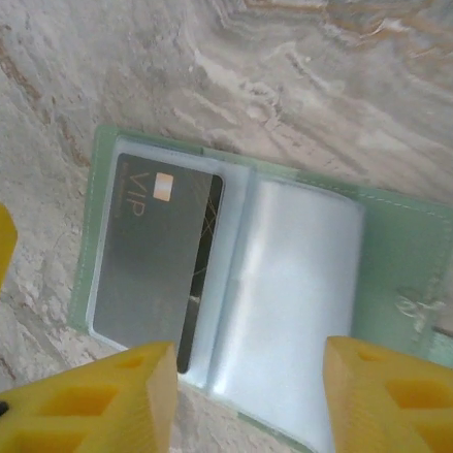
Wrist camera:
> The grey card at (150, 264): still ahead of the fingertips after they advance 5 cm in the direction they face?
Yep.
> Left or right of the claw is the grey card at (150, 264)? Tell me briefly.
Left, no doubt.
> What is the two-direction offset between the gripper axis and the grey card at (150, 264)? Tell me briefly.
Move 4.3 cm left and 2.6 cm down.
